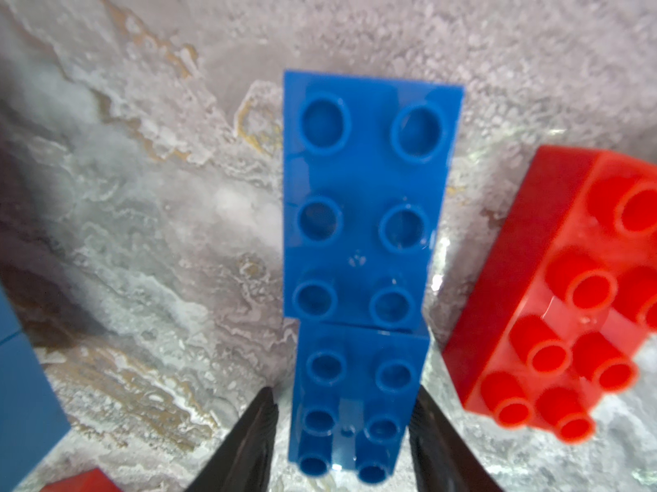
Input: How much distance separates the camera from the spot at pixel (18, 327), in centimetres? A rough figure will do. Leave out the unit.
Output: 7
Input: The spot at pixel (18, 327) from the spot at pixel (582, 424), distance, in centimetres? A rough figure will do. Leave out the unit.
Output: 14
Input: distance from camera to the spot at pixel (34, 19), in centimetres? A rough figure will do. Leave out the unit.
Output: 7
Input: Let me know the depth of the spot at pixel (498, 167). Measure in centimetres. A rough figure will do. Leave out the unit.
Output: 7
